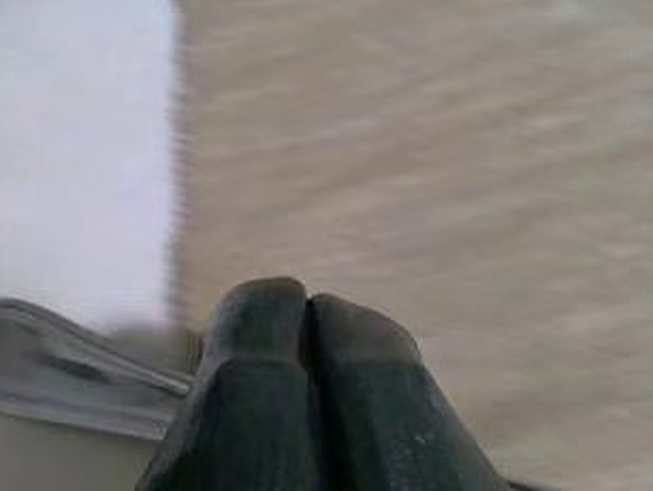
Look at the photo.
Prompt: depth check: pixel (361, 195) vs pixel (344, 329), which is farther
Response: pixel (361, 195)

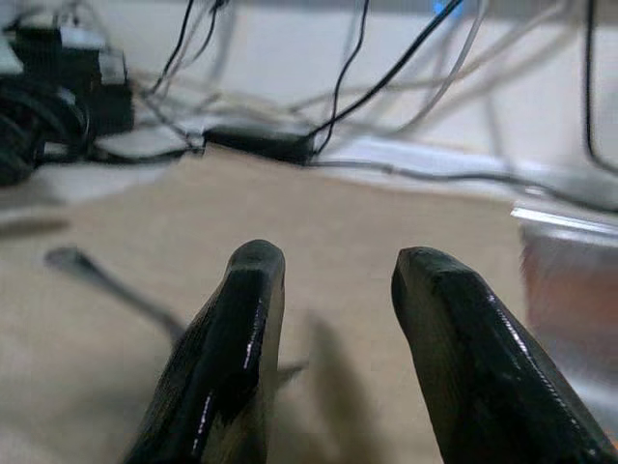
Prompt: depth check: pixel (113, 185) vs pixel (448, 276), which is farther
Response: pixel (113, 185)

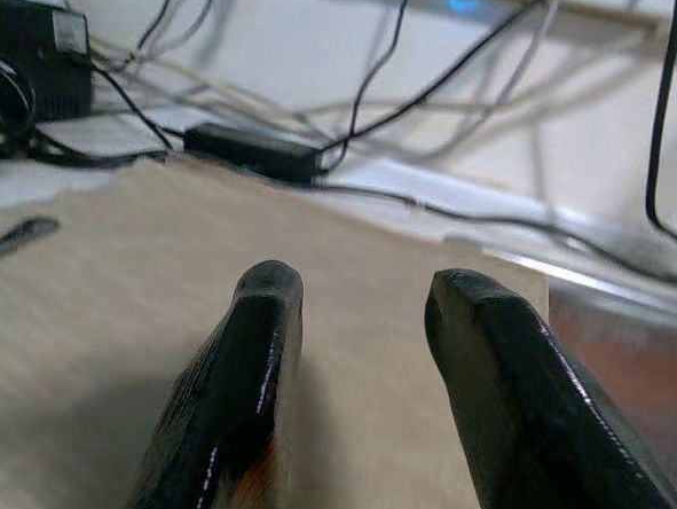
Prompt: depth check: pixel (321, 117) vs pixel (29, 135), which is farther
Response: pixel (321, 117)

